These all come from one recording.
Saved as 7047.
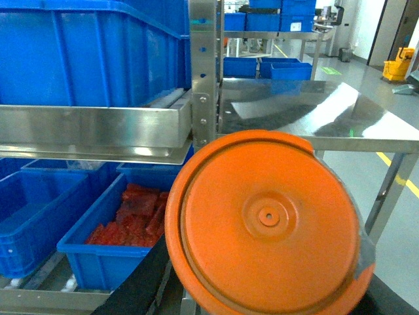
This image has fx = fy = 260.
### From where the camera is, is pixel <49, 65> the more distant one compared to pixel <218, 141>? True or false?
True.

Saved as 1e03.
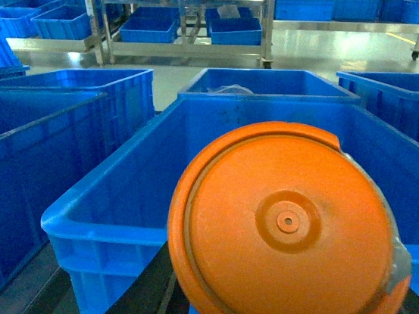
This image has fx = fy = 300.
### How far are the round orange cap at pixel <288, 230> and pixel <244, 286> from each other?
Roughly 1.5 centimeters in a straight line.

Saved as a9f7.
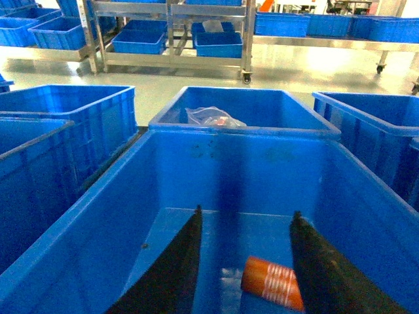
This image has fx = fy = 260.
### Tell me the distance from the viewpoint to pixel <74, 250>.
Around 22.2 centimeters.

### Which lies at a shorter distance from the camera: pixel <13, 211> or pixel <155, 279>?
Pixel <155, 279>, I think.

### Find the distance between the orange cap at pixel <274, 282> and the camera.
Its depth is about 31.9 centimeters.

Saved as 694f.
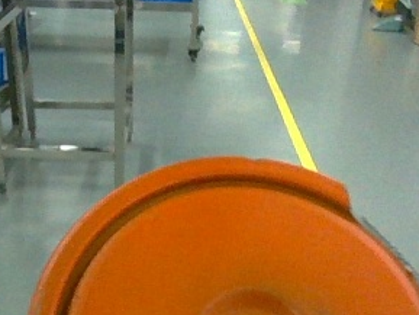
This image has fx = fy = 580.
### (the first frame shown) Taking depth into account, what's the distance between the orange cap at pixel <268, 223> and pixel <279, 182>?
approx 1.0 centimeters

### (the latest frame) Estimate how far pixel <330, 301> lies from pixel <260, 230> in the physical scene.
Around 1.1 centimeters.

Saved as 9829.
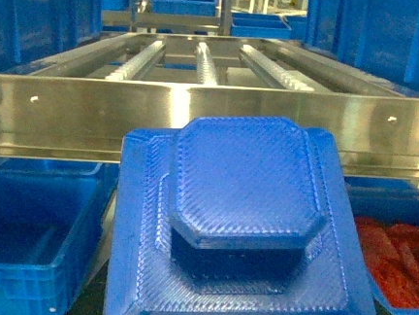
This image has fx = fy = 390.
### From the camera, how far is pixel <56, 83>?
The depth is 43.6 centimeters.

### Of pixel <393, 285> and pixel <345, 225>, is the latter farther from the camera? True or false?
False.

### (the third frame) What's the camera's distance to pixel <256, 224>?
Roughly 46.9 centimeters.

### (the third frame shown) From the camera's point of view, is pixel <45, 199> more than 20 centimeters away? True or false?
True.

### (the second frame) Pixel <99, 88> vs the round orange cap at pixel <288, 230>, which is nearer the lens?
The round orange cap at pixel <288, 230> sits closer.

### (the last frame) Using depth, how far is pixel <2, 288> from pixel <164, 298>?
roughly 80.9 centimeters

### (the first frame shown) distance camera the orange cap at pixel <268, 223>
About 6.5 centimeters from the camera.

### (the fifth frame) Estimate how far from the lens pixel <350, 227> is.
Pixel <350, 227> sits about 6.8 centimeters away.

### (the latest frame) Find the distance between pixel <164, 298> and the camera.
Looks like 5.9 centimeters.

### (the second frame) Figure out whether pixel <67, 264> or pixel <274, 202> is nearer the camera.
Pretty sure it's pixel <274, 202>.

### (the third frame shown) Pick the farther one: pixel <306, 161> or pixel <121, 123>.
Pixel <121, 123> lies farther out.

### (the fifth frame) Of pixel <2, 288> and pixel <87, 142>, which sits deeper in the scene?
Pixel <2, 288> is the more distant one.

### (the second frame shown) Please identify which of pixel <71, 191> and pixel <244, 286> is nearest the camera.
Pixel <244, 286>, by the look of it.

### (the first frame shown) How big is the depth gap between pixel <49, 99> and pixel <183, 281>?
Pixel <49, 99> is 38.1 centimeters farther back.

